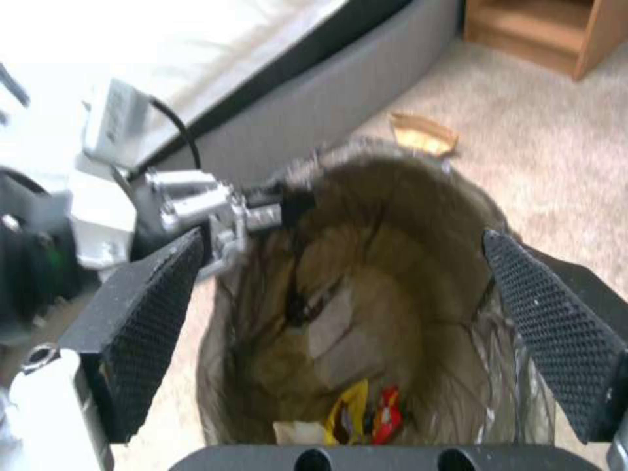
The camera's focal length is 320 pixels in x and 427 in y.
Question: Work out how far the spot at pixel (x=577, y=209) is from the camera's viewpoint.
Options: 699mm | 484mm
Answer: 699mm

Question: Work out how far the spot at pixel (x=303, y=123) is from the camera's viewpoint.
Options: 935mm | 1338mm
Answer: 935mm

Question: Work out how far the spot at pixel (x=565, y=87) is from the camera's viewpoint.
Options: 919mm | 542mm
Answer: 919mm

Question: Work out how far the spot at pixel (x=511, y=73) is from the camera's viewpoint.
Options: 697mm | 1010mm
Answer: 1010mm

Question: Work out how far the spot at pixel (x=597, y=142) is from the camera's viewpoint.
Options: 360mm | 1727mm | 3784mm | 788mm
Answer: 788mm

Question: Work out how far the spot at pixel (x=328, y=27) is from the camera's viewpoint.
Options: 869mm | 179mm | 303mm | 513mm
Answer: 869mm

